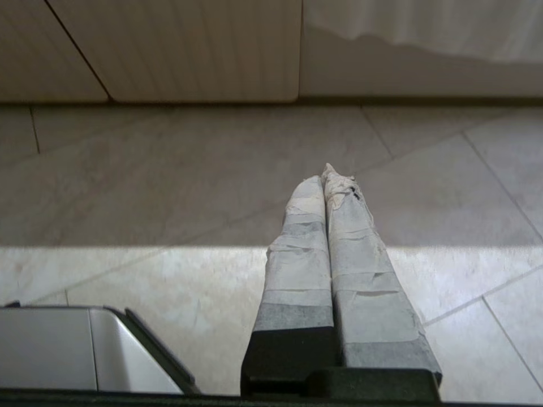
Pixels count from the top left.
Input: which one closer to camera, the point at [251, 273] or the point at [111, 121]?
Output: point at [251, 273]
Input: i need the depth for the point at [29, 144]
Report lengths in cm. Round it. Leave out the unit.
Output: 88
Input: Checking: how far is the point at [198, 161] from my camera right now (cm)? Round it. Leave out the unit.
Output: 84
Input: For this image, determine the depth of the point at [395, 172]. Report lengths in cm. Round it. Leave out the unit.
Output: 80
